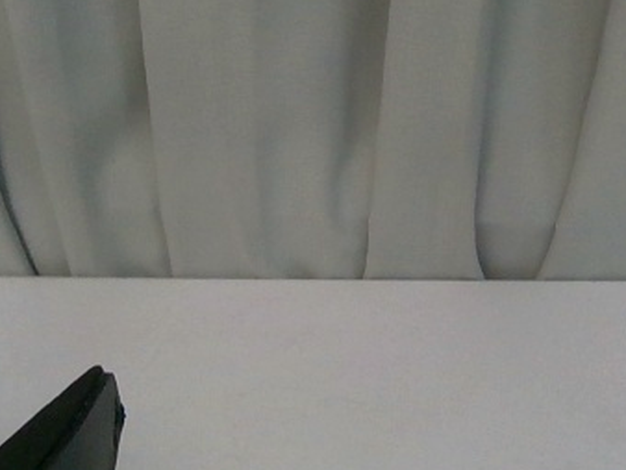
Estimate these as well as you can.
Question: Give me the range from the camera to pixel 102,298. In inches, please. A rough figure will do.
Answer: approx. 21 inches

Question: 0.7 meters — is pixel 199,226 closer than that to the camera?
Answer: yes

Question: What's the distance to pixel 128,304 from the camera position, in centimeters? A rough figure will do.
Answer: approx. 54 centimeters

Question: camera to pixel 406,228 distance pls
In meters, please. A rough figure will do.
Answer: approx. 0.52 meters

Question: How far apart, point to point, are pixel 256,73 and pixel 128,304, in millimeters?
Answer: approx. 203 millimeters

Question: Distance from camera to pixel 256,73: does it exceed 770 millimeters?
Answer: no

